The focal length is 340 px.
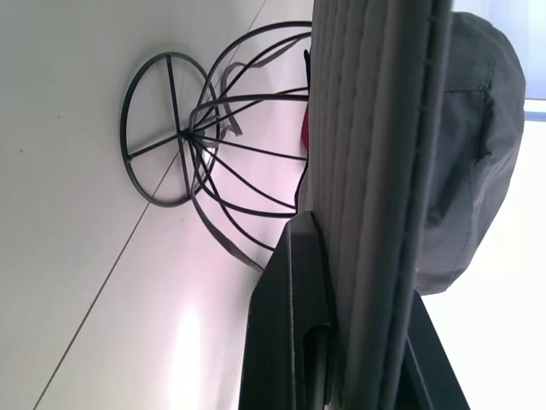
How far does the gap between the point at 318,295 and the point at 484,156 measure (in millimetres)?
144

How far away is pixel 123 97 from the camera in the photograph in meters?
0.230

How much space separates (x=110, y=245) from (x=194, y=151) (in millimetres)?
118

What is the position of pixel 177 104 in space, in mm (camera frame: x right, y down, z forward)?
(-78, -86, 288)

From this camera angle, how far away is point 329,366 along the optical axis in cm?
6.2

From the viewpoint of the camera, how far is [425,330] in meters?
0.064

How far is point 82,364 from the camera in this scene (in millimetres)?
232

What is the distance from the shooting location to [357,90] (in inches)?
2.34

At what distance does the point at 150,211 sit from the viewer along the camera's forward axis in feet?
0.908

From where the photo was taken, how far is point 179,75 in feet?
0.935

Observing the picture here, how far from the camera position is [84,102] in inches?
7.91

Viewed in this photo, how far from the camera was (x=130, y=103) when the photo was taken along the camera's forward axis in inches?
9.23

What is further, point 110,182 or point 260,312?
point 110,182

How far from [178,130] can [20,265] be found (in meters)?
0.157

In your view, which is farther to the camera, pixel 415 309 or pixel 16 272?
pixel 16 272

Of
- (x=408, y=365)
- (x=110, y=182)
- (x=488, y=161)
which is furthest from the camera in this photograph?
(x=110, y=182)

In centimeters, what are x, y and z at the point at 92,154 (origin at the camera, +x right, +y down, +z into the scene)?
(-11.2, -3.2, 21.3)

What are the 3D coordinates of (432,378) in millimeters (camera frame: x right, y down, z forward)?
(28, 30, 58)

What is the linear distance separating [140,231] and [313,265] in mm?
229

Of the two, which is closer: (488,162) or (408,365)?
(408,365)

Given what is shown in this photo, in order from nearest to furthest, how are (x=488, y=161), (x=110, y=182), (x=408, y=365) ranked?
(x=408, y=365), (x=488, y=161), (x=110, y=182)

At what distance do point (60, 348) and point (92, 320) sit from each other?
0.99 inches
